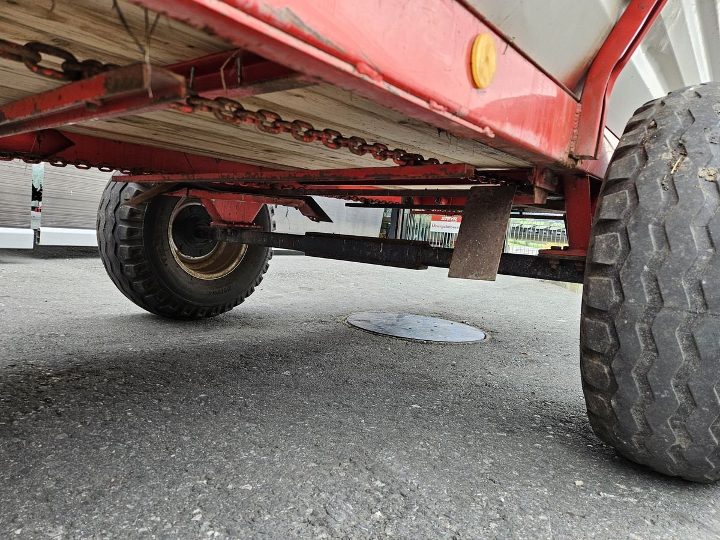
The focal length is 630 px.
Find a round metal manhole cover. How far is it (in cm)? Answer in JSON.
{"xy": [415, 327], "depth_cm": 297.4}
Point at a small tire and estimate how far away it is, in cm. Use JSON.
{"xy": [169, 263], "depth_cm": 263.0}
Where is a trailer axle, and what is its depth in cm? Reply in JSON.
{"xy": [392, 252], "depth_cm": 221.8}
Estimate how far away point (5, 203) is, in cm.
428.9
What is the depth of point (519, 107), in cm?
133.4
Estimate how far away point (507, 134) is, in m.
1.311
